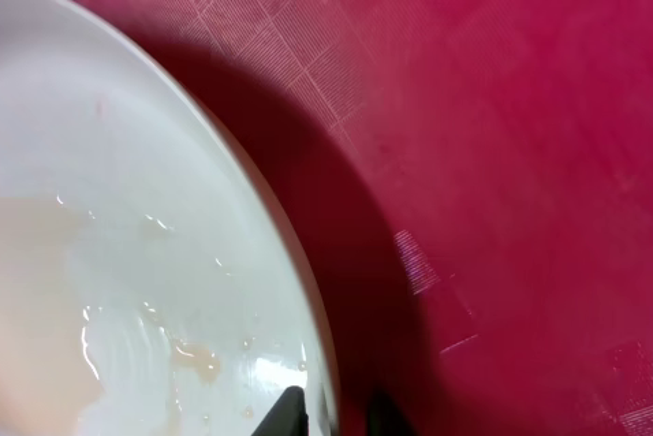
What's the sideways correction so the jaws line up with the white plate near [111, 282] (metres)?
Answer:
0.067 m to the left
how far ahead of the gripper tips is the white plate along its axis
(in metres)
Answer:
~0.042 m
